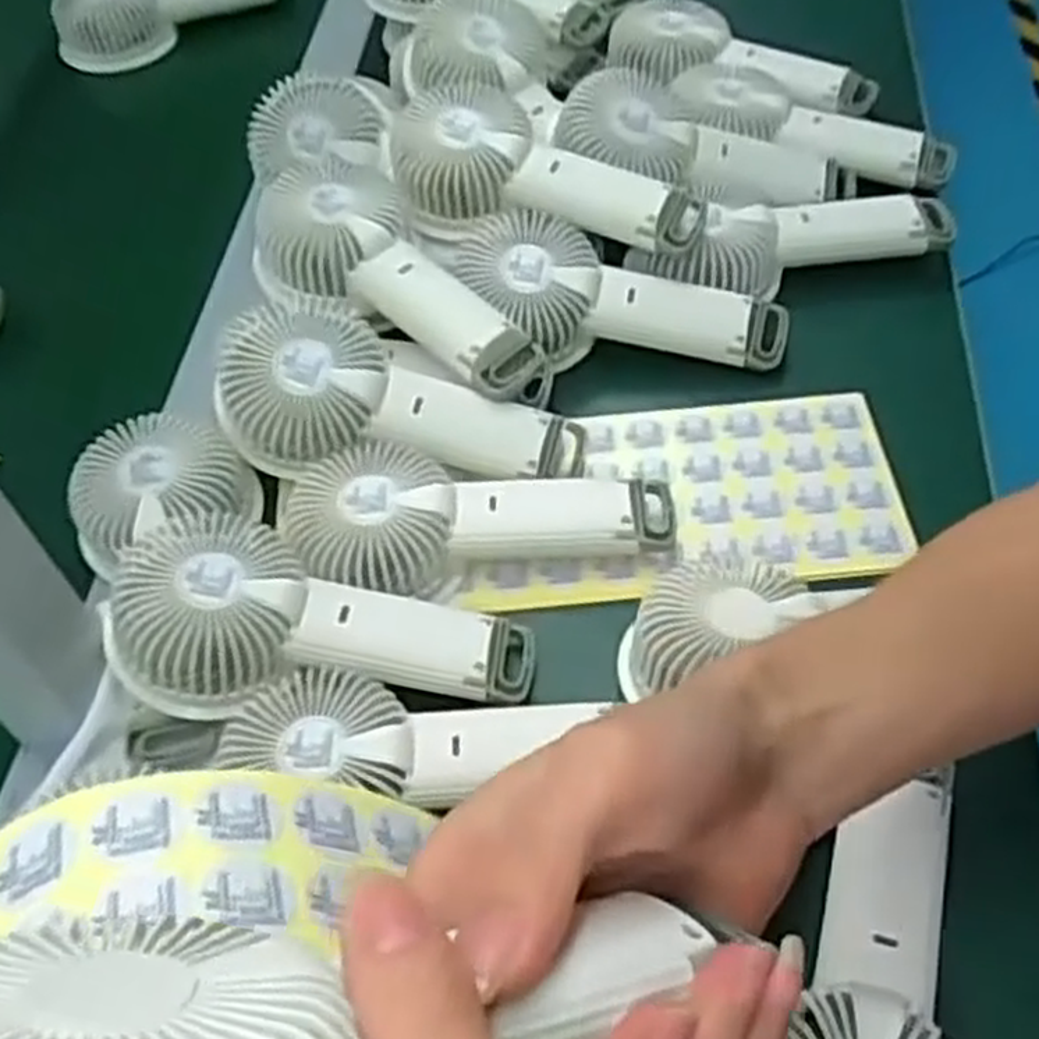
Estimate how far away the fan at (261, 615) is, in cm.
47.2
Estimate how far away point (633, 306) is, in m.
0.570
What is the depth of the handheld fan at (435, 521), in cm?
51.5
